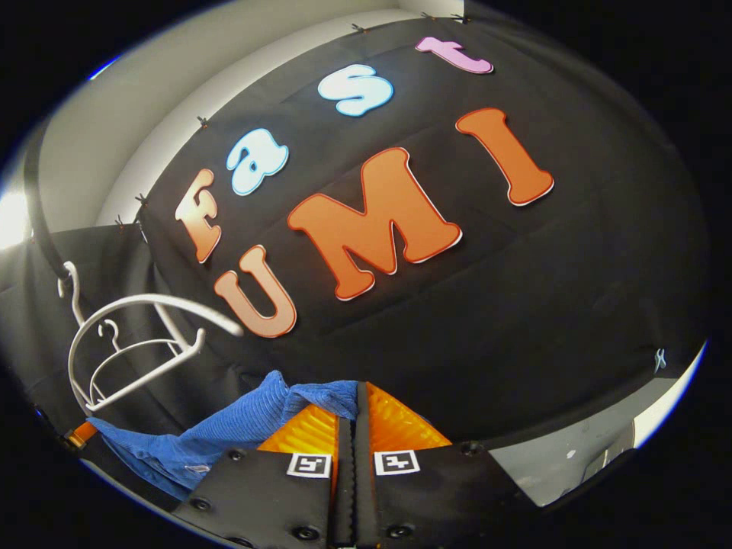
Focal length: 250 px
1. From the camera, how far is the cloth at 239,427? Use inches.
It's about 4.2 in away.
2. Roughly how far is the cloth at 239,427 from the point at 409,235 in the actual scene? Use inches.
They're about 23.3 in apart.
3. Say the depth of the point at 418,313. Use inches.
Roughly 26.2 in from the viewpoint.
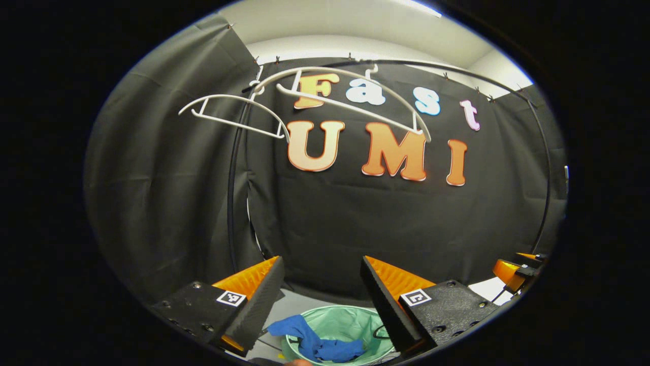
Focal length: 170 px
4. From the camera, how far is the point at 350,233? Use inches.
It's about 35.6 in away.
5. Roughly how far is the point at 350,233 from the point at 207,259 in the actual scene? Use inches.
They're about 32.3 in apart.
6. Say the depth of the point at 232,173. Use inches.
Roughly 16.5 in from the viewpoint.
